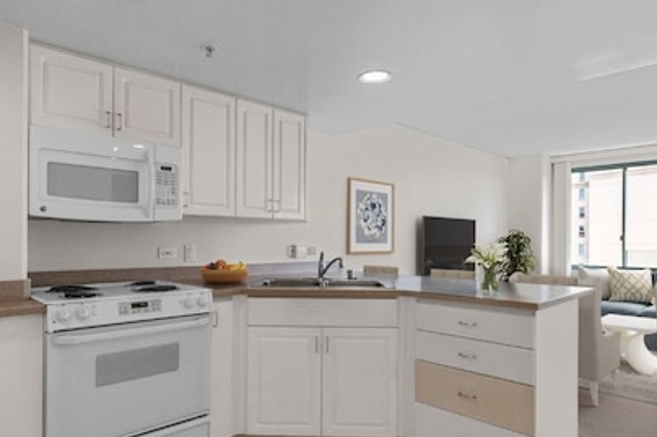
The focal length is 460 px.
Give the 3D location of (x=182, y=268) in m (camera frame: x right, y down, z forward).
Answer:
(-1.00, 0.35, 3.09)

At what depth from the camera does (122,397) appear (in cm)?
204

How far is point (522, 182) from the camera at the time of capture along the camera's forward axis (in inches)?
267

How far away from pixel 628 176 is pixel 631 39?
15.3 feet

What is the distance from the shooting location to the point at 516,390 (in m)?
2.15

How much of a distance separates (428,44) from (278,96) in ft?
3.63

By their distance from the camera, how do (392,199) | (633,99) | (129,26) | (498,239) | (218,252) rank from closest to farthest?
(129,26) < (218,252) < (633,99) < (392,199) < (498,239)

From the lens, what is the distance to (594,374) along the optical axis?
3293mm

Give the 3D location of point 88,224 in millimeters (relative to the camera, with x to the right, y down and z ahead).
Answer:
(-1431, 42, 2668)

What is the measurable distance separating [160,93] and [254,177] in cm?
81

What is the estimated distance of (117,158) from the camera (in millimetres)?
2455

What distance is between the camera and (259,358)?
2.55 metres

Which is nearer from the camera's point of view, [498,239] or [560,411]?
[560,411]

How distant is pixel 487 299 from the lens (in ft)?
7.41

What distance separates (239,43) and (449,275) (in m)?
2.49

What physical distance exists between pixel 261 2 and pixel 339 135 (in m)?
2.35

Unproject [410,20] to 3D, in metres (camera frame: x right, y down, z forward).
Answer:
(0.36, -0.89, 2.16)

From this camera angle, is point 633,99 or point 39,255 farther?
point 633,99

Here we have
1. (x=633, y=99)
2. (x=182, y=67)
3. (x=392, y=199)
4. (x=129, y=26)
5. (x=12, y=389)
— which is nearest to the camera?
(x=12, y=389)

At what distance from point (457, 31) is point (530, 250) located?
502 centimetres

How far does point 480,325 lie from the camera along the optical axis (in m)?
2.29

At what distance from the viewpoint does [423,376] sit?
8.15ft

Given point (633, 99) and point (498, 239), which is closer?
point (633, 99)
